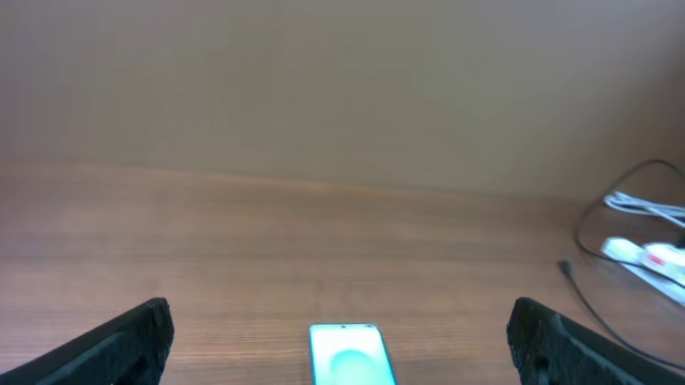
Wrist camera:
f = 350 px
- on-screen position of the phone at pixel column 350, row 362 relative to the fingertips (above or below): below
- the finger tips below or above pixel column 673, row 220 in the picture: below
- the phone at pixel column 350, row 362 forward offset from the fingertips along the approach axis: 132 mm
